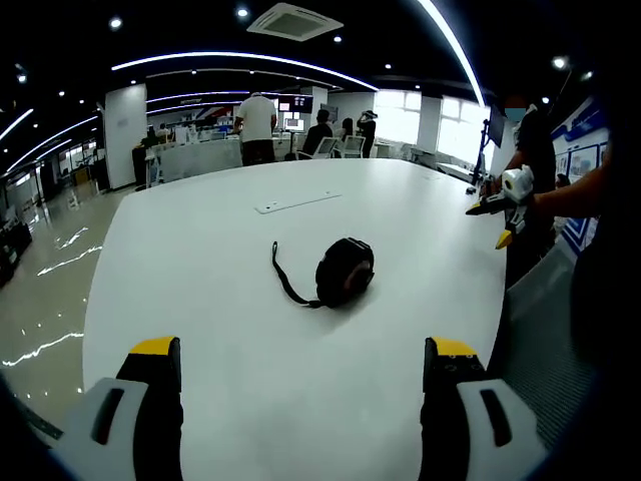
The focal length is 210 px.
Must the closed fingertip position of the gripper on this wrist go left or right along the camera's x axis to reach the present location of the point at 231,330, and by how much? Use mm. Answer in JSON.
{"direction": "left", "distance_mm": 103}

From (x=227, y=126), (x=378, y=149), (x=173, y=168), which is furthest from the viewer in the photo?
(x=378, y=149)

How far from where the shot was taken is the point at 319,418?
0.155m

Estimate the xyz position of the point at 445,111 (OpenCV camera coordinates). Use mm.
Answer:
(3787, -3752, 4145)

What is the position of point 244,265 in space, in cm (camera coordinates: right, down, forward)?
(-11.3, 3.4, 35.3)

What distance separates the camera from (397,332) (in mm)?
249

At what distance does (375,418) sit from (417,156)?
258.39 inches

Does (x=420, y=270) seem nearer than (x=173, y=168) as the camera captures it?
Yes

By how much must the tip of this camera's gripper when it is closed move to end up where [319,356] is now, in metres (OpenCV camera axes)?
(0.007, 0.069, 0.104)

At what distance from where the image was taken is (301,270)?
0.352 metres

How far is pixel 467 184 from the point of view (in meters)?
1.403

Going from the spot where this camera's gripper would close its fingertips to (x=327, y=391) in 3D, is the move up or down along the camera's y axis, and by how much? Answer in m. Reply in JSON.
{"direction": "down", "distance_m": 0.093}

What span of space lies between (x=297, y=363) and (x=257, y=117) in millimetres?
3112

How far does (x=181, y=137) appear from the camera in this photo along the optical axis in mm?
4173

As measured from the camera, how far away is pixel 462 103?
3.647m

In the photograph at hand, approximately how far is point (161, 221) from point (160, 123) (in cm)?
682.0

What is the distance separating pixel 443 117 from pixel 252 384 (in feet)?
22.110

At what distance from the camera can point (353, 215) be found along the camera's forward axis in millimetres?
560

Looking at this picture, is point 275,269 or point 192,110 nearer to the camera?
point 275,269

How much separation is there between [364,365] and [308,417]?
88mm

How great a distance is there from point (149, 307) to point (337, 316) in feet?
0.925

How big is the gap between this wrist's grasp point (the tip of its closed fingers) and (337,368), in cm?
12.3

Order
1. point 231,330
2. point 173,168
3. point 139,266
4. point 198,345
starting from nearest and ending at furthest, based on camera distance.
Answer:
point 198,345, point 231,330, point 139,266, point 173,168

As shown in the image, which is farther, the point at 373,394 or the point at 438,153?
the point at 438,153

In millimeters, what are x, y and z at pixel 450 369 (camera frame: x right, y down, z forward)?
(61, 54, 66)

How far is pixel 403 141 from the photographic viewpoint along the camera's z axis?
217.70 inches

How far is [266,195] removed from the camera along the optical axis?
65.4 centimetres
